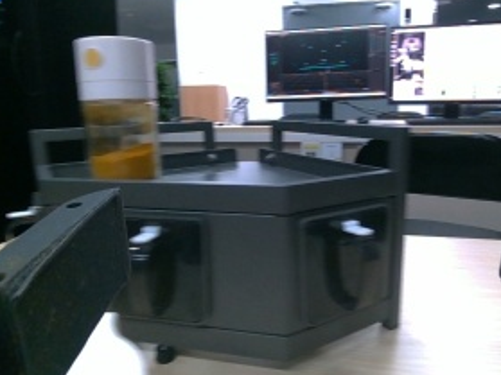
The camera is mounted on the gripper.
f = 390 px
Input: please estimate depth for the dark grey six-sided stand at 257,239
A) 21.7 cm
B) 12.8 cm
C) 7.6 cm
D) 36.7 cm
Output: A
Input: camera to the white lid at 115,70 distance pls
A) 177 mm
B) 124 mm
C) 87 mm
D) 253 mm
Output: D
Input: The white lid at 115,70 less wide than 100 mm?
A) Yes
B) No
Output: A
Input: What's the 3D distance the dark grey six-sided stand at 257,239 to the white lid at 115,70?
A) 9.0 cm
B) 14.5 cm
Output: B
